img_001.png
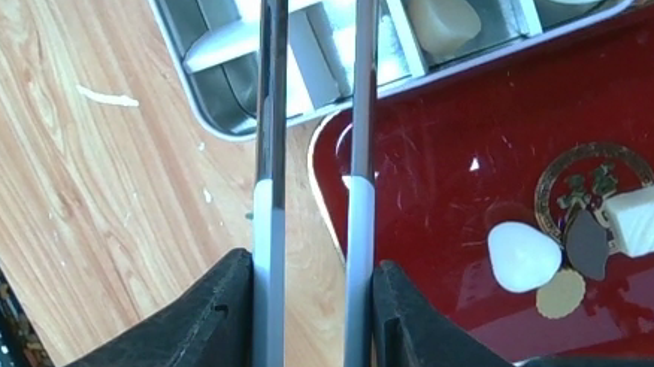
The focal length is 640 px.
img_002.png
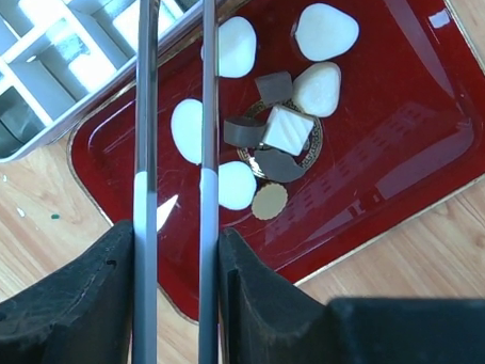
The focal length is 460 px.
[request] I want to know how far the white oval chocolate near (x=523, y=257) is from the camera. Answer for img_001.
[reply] About 29.1 centimetres
